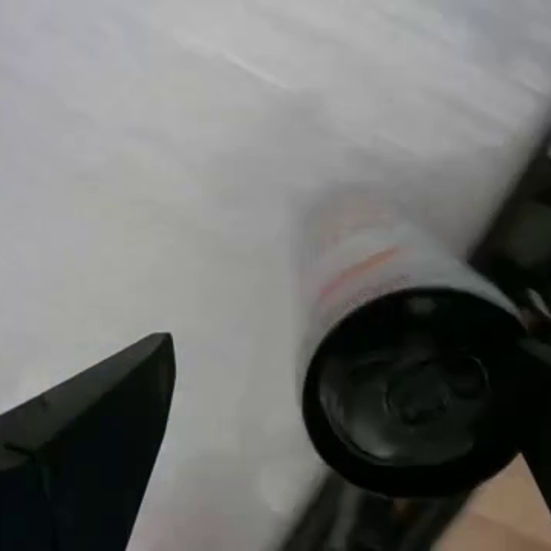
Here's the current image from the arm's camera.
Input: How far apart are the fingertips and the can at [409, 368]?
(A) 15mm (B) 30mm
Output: (A) 15mm
